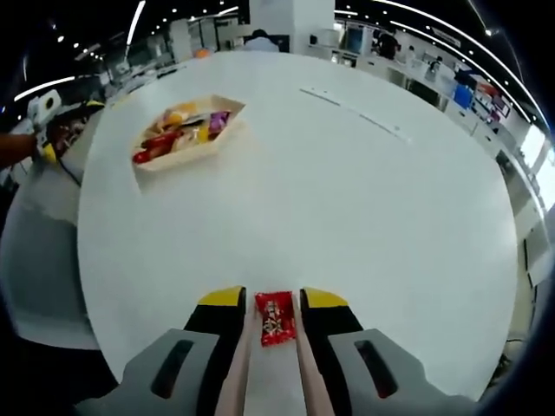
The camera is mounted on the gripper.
From the look of it, point x=427, y=192 is 8.0 in from the camera.
From the look of it, point x=244, y=71 is 22.1 in from the camera.
From the look of it, point x=283, y=121 is 11.7 in from the camera.
From the look of it, point x=258, y=327 is 5.1 in from the camera.
From the look of it, point x=423, y=223 is 6.9 in from the camera.
From the look of it, point x=356, y=268 is 6.0 in from the camera.
From the lens, point x=161, y=170 is about 9.3 in away.
The estimated distance from point x=423, y=223 to point x=244, y=71 is 29.2 in.
